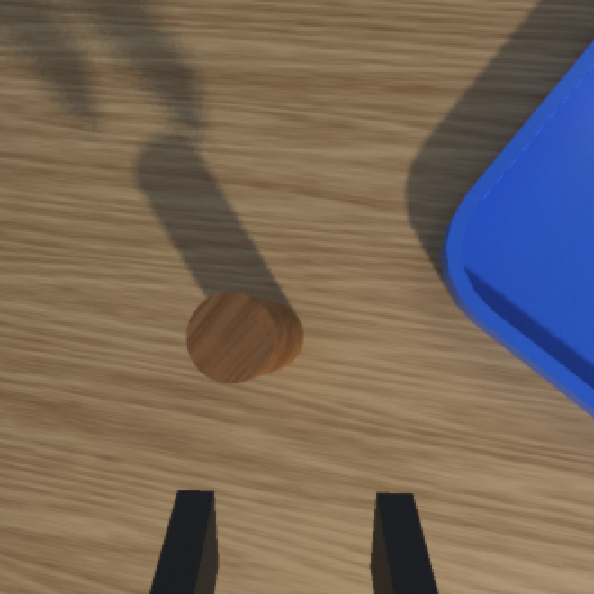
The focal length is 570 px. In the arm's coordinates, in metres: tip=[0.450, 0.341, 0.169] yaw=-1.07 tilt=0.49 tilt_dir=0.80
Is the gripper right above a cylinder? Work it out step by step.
Cylinder: pixel (242, 337)
Going straight down, the gripper lands at: (339, 431)
Gap right in the image ≈ -0.027 m
Gap up in the image ≈ 0.039 m
Image right, in the arm's axes = (cos(yaw), sin(yaw)) = (cos(-1.07), sin(-1.07)) = (0.480, -0.877)
Image up, in the arm's axes = (-sin(yaw), cos(yaw)) = (0.877, 0.480)
Move = gap right × image right + gap up × image up = -0.027 × (0.480, -0.877) + 0.039 × (0.877, 0.480) = (0.021, 0.042) m
New position = tip + move = (0.450, 0.341) + (0.021, 0.042) = (0.471, 0.383) m
Length of the move = √(0.021² + 0.042²) = 0.047 m
Lined up (within 0.02 m)? 0.047 ≥ 0.02, so no
